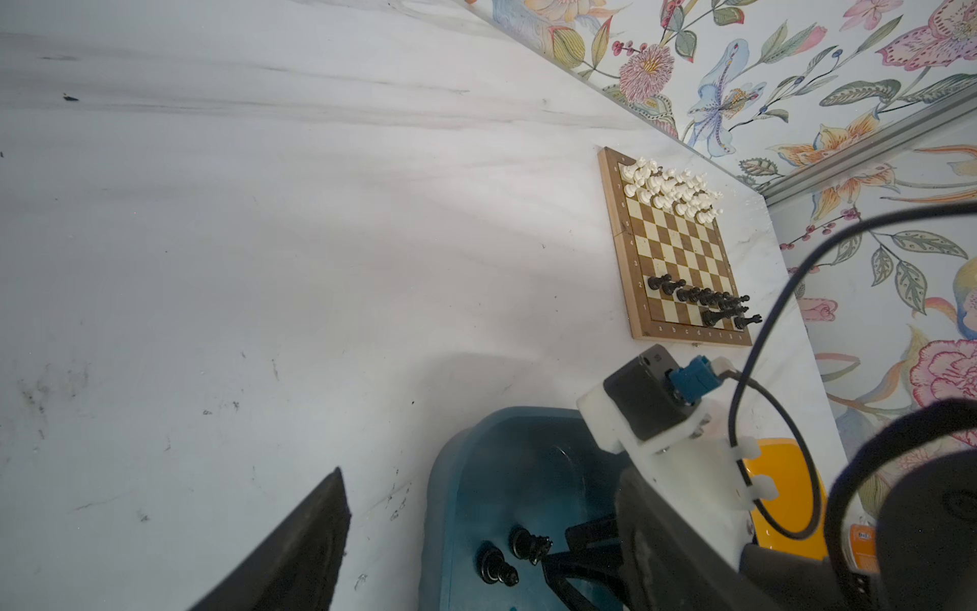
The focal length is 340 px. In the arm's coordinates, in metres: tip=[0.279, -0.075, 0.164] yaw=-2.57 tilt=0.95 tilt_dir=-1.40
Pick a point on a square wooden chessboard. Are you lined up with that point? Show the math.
Square wooden chessboard: at (663, 243)
Going straight down, the gripper lands at: (365, 466)
Gap right in the picture ~ 0.347 m
Gap up in the picture ~ 0.240 m
Picture right, in the arm's axes = (cos(yaw), sin(yaw)) = (cos(-2.57), sin(-2.57)) = (-0.841, -0.541)
Picture up, in the arm's axes = (-sin(yaw), cos(yaw)) = (0.541, -0.841)
Move = gap right * picture right + gap up * picture up = 0.347 * (-0.841, -0.541) + 0.240 * (0.541, -0.841) = (-0.162, -0.390) m
Target = tip + move = (0.279, -0.075) + (-0.162, -0.390) = (0.117, -0.465) m
Distance to move = sqrt((-0.162)**2 + (-0.390)**2) = 0.422 m
Lined up (within 0.02 m)? 0.422 >= 0.02, so no
